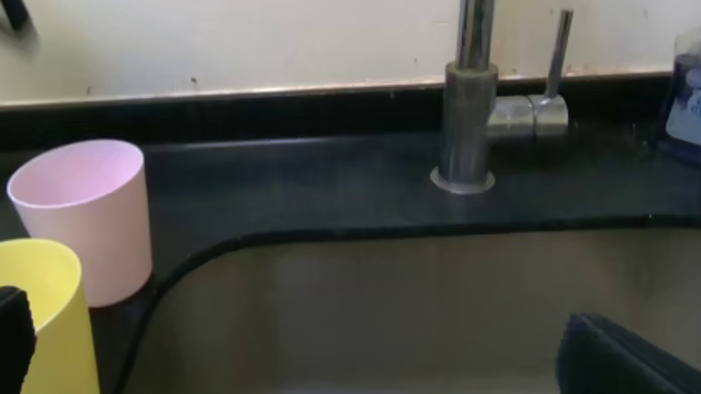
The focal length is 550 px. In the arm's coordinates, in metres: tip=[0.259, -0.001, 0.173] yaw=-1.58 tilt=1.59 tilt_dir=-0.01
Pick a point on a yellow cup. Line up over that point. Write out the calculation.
Yellow cup: at (62, 363)
Where the gripper would land: below the picture
Offset right in the picture: about -0.107 m
Offset up in the picture: about 0.082 m
Picture right, in the arm's axes = (cos(yaw), sin(yaw)) = (cos(-1.58), sin(-1.58)) = (-0.009, -1.000)
Picture up, in the arm's axes = (-sin(yaw), cos(yaw)) = (1.000, -0.009)
Move = offset right * picture right + offset up * picture up = -0.107 * (-0.009, -1.000) + 0.082 * (1.000, -0.009) = (0.083, 0.106) m
Target = tip + move = (0.259, -0.001) + (0.083, 0.106) = (0.342, 0.105) m
Length of the move = sqrt(0.083^2 + 0.106^2) = 0.135 m
Already lined up (within 0.02 m)? 0.135 >= 0.02, so no
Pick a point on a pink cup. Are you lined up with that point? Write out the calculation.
Pink cup: at (82, 233)
Where the gripper would land: below the picture
Offset right in the picture: about -0.127 m
Offset up in the picture: about 0.163 m
Picture right, in the arm's axes = (cos(yaw), sin(yaw)) = (cos(-1.58), sin(-1.58)) = (-0.009, -1.000)
Picture up, in the arm's axes = (-sin(yaw), cos(yaw)) = (1.000, -0.009)
Move = offset right * picture right + offset up * picture up = -0.127 * (-0.009, -1.000) + 0.163 * (1.000, -0.009) = (0.164, 0.126) m
Target = tip + move = (0.259, -0.001) + (0.164, 0.126) = (0.423, 0.125) m
Length of the move = sqrt(0.164^2 + 0.126^2) = 0.207 m
Lined up (within 0.02 m)? 0.207 >= 0.02, so no
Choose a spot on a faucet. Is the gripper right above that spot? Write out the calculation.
Faucet: at (480, 17)
Where the gripper would land: below the picture
Offset right in the picture: about 0.117 m
Offset up in the picture: about 0.295 m
Picture right, in the arm's axes = (cos(yaw), sin(yaw)) = (cos(-1.58), sin(-1.58)) = (-0.009, -1.000)
Picture up, in the arm's axes = (-sin(yaw), cos(yaw)) = (1.000, -0.009)
Move = offset right * picture right + offset up * picture up = 0.117 * (-0.009, -1.000) + 0.295 * (1.000, -0.009) = (0.294, -0.120) m
Target = tip + move = (0.259, -0.001) + (0.294, -0.120) = (0.553, -0.121) m
Length of the move = sqrt(0.294^2 + (-0.120)^2) = 0.318 m
Lined up (within 0.02 m)? 0.318 >= 0.02, so no
